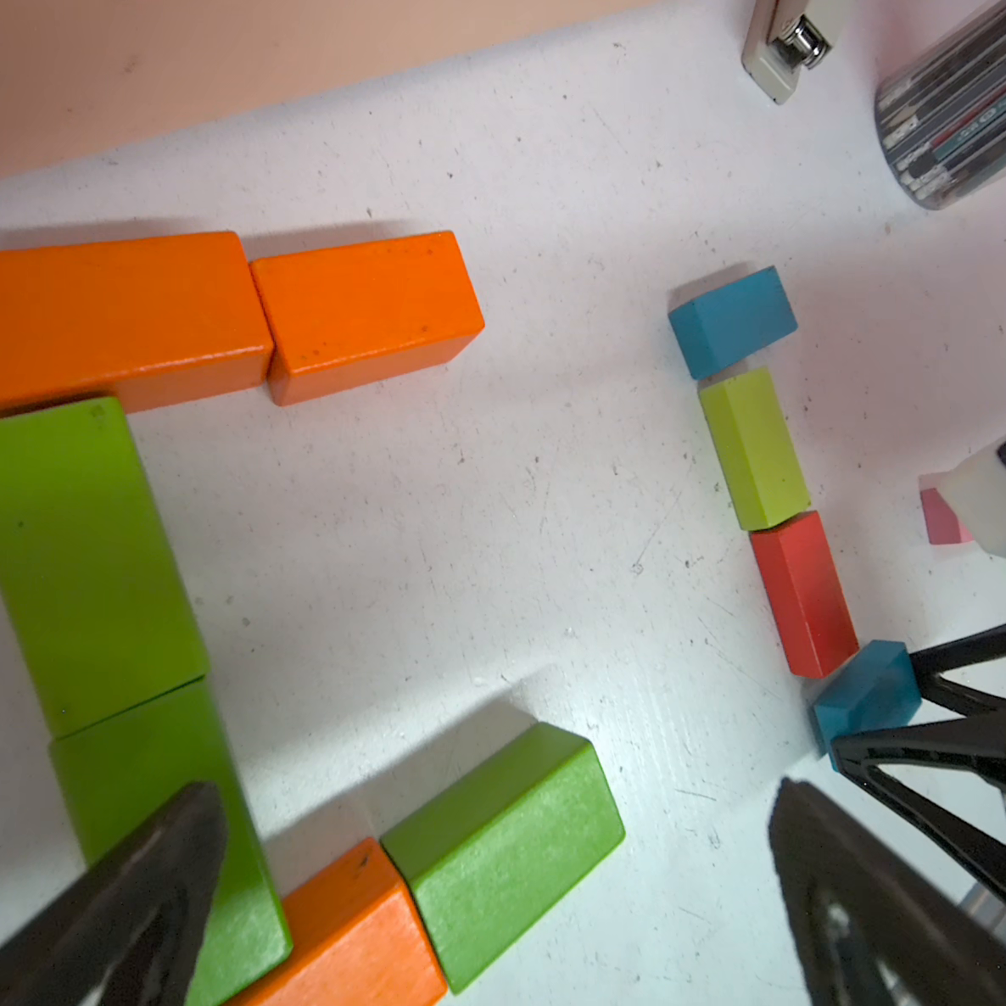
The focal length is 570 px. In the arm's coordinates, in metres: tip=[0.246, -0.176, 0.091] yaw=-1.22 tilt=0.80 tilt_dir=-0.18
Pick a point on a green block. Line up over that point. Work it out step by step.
Green block: pixel (519, 829)
Where the gripper would land: (368, 733)
Gap right in the image: about 0.033 m
Gap up in the image: about -0.021 m
Image right, in the arm's axes = (cos(yaw), sin(yaw)) = (cos(-1.22), sin(-1.22)) = (0.344, -0.939)
Image up, in the arm's axes = (-sin(yaw), cos(yaw)) = (0.939, 0.344)
Move = gap right * image right + gap up * image up = 0.033 * (0.344, -0.939) + (-0.021) * (0.939, 0.344) = (-0.008, -0.038) m
New position = tip + move = (0.246, -0.176) + (-0.008, -0.038) = (0.238, -0.214) m
Distance to move = sqrt((-0.008)^2 + (-0.038)^2) = 0.039 m
Lined up before moving (within 0.02 m)? 0.039 >= 0.02, so no
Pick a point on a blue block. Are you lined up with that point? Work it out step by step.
Blue block: pixel (740, 316)
Where the gripper would land: (368, 733)
Gap right in the image: about 0.144 m
Gap up in the image: about 0.142 m
Image right, in the arm's axes = (cos(yaw), sin(yaw)) = (cos(-1.22), sin(-1.22)) = (0.344, -0.939)
Image up, in the arm's axes = (-sin(yaw), cos(yaw)) = (0.939, 0.344)
Move = gap right * image right + gap up * image up = 0.144 * (0.344, -0.939) + 0.142 * (0.939, 0.344) = (0.183, -0.086) m
New position = tip + move = (0.246, -0.176) + (0.183, -0.086) = (0.429, -0.262) m
Distance to move = sqrt(0.183^2 + (-0.086)^2) = 0.202 m
Lined up (within 0.02 m)? 0.202 >= 0.02, so no
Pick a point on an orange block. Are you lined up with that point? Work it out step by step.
Orange block: pixel (135, 320)
Where the gripper would land: (368, 733)
Gap right in the image: about -0.063 m
Gap up in the image: about 0.090 m
Image right, in the arm's axes = (cos(yaw), sin(yaw)) = (cos(-1.22), sin(-1.22)) = (0.344, -0.939)
Image up, in the arm's axes = (-sin(yaw), cos(yaw)) = (0.939, 0.344)
Move = gap right * image right + gap up * image up = -0.063 * (0.344, -0.939) + 0.090 * (0.939, 0.344) = (0.063, 0.090) m
New position = tip + move = (0.246, -0.176) + (0.063, 0.090) = (0.309, -0.086) m
Distance to move = sqrt(0.063^2 + 0.090^2) = 0.110 m
Lined up (within 0.02 m)? 0.110 >= 0.02, so no
